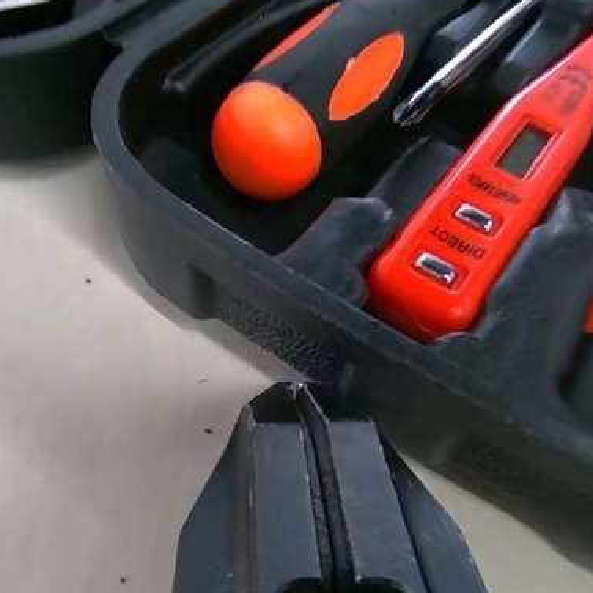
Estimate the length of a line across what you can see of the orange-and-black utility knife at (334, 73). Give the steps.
True span ≈ 2.3 cm
Opposite edges: (296, 30), (374, 119)
Span in the image = √((374 − 296)² + (119 − 30)²) = 118 px
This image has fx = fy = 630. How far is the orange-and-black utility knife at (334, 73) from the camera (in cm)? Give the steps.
Depth = focal length × true span ÷ span in the image = 630 × 2.3 ÷ 118 = 12.3 cm
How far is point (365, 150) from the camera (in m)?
0.128
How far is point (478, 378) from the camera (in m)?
0.084
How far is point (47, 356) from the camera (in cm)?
10.9
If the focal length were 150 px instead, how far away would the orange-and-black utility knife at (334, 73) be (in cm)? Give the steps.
Depth = focal length × true span ÷ span in the image = 150 × 2.3 ÷ 118 = 2.9 cm
